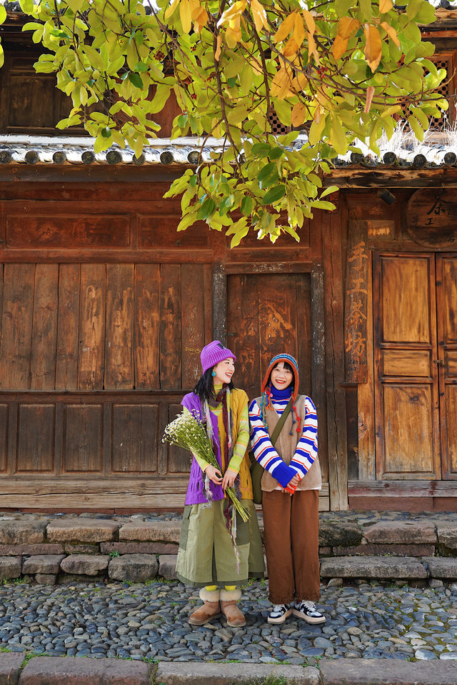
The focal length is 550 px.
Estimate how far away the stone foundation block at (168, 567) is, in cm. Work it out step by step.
Edges: (168, 554), (168, 580)
Actual size ~ 23.3 cm
Size in pixels = 580 - 554 = 26 px
Distance = focal length * actual size / size in pixels = 550 * 23.3 / 26 = 492.9 cm
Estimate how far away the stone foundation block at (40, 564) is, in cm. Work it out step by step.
Edges: (22, 564), (60, 564)
Actual size ~ 34.8 cm
Size in pixels = 60 - 22 = 38 px
Distance = focal length * actual size / size in pixels = 550 * 34.8 / 38 = 503.7 cm
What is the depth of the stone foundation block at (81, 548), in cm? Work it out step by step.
Edges: (63, 548), (99, 548)
Actual size ~ 34.3 cm
Size in pixels = 99 - 63 = 36 px
Distance = focal length * actual size / size in pixels = 550 * 34.3 / 36 = 524.0 cm
